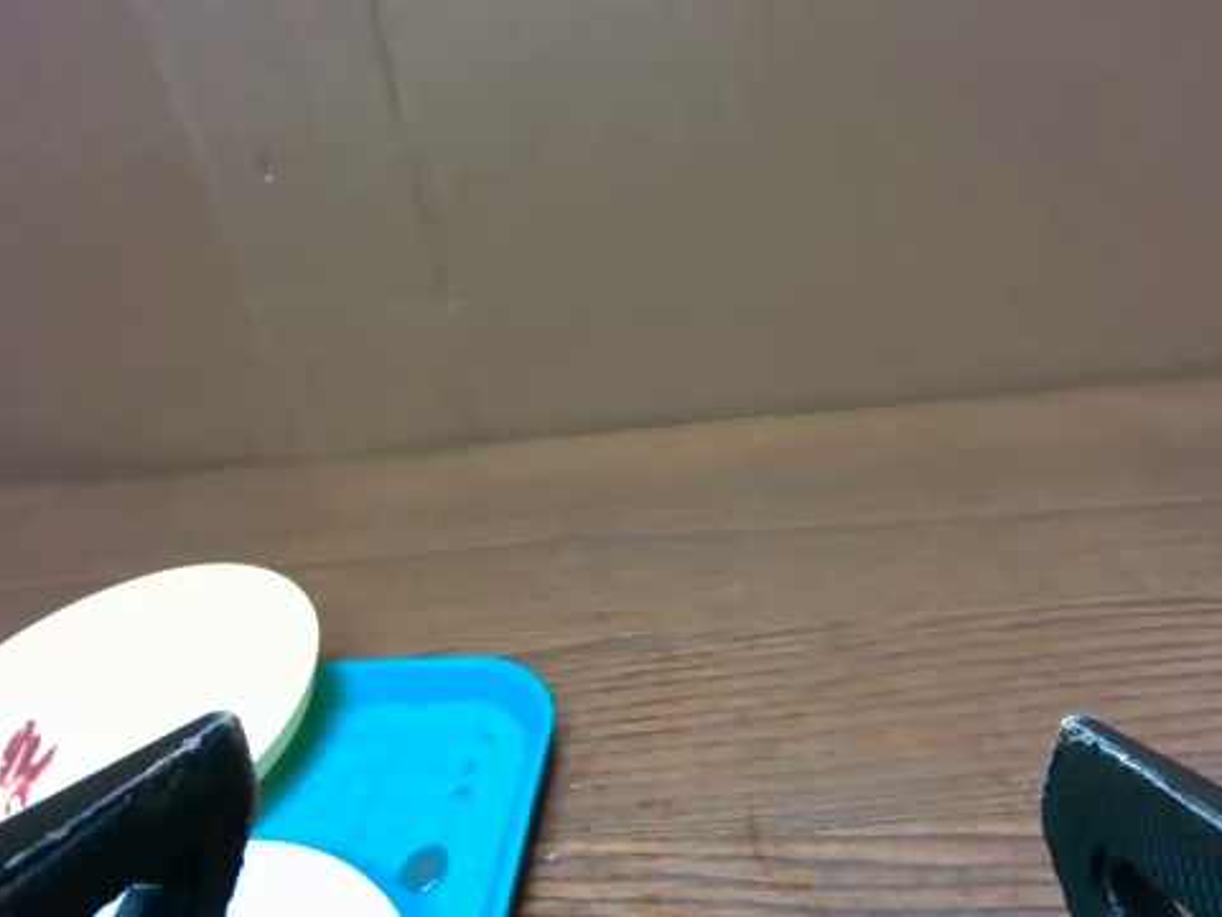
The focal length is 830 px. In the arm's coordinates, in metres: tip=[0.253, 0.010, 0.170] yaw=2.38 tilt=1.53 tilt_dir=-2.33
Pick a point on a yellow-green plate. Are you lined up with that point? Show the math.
Yellow-green plate: at (92, 676)
Spot straight below the gripper: below the picture
Error right in the picture ≈ -0.300 m
Error up in the picture ≈ 0.243 m
Picture right, in the arm's axes = (cos(yaw), sin(yaw)) = (cos(2.38), sin(2.38)) = (-0.724, 0.690)
Picture up, in the arm's axes = (-sin(yaw), cos(yaw)) = (-0.690, -0.724)
Move = error right * picture right + error up * picture up = -0.300 * (-0.724, 0.690) + 0.243 * (-0.690, -0.724) = (0.050, -0.383) m
Target = tip + move = (0.253, 0.010) + (0.050, -0.383) = (0.303, -0.373) m
Distance to move = sqrt(0.050^2 + (-0.383)^2) = 0.386 m
Lined up (within 0.02 m)? 0.386 >= 0.02, so no
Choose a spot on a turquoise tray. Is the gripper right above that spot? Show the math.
Turquoise tray: at (449, 739)
Spot straight below the gripper: below the picture
Error right in the picture ≈ -0.110 m
Error up in the picture ≈ 0.195 m
Picture right, in the arm's axes = (cos(yaw), sin(yaw)) = (cos(2.38), sin(2.38)) = (-0.724, 0.690)
Picture up, in the arm's axes = (-sin(yaw), cos(yaw)) = (-0.690, -0.724)
Move = error right * picture right + error up * picture up = -0.110 * (-0.724, 0.690) + 0.195 * (-0.690, -0.724) = (-0.055, -0.217) m
Target = tip + move = (0.253, 0.010) + (-0.055, -0.217) = (0.198, -0.207) m
Distance to move = sqrt((-0.055)^2 + (-0.217)^2) = 0.224 m
Lined up (within 0.02 m)? 0.224 >= 0.02, so no
